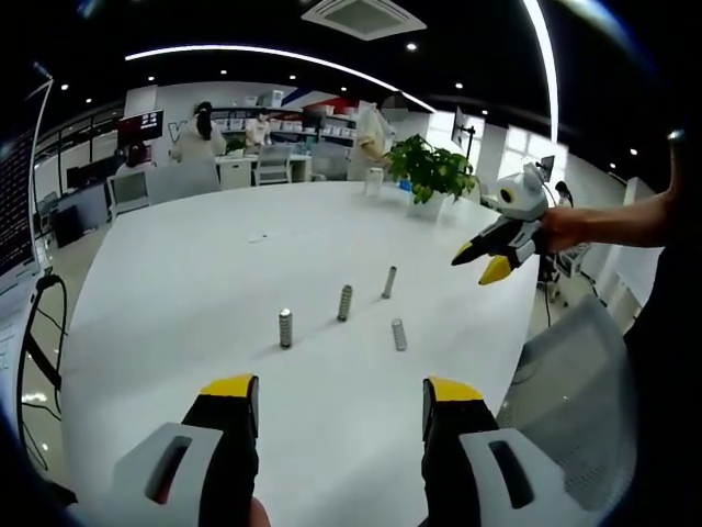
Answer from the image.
Query: How far from pixel (272, 399) is pixel (304, 154) (millimeters)?
Result: 3625 millimetres.
Query: How far is pixel (222, 276) from where the picture was taken (millimeters)?
Result: 387 millimetres.
Query: What's the range from the camera to the loose spring seen at (400, 335) (millimeters)? If something is missing from the image, reply "not visible".
Result: 319 millimetres.
